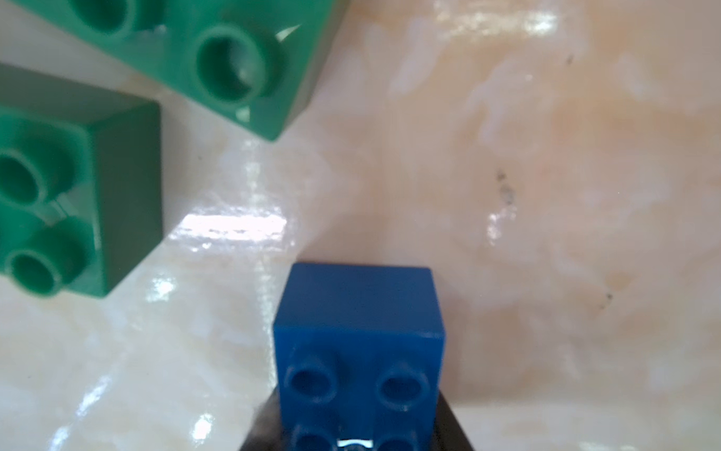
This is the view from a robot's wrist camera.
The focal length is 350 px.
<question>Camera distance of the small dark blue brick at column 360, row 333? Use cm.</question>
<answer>6.4 cm</answer>
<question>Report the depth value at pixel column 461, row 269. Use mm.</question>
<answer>81 mm</answer>
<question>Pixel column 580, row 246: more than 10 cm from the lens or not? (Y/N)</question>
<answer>N</answer>
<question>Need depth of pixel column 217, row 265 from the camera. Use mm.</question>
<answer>83 mm</answer>
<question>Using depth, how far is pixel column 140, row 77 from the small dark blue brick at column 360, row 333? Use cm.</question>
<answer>6.1 cm</answer>
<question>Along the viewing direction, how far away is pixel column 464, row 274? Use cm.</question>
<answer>8.1 cm</answer>
